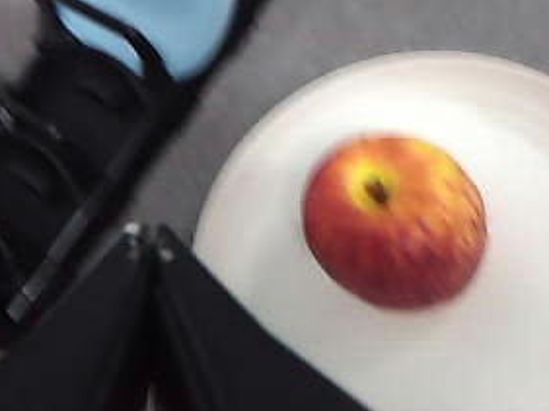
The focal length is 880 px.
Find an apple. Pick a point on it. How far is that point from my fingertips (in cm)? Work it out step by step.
Where the fingertips would meet: pixel (148, 255), depth ≈ 13.3 cm
Apple: pixel (396, 232), depth ≈ 34.5 cm
Ahead = object depth - fingertip depth = 34.5 - 13.3 = 21.2 cm
Right of the fingertips ≈ 9.6 cm
Down from the fingertips ≈ 3.4 cm
Total distance = sqrt(ahead^2 + right^2 + down^2) = sqrt(21.2^2 + 9.6^2 + 3.4^2) = 23.5 cm
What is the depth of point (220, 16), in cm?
42.9
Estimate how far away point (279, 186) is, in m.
0.441
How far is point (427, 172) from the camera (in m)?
0.352
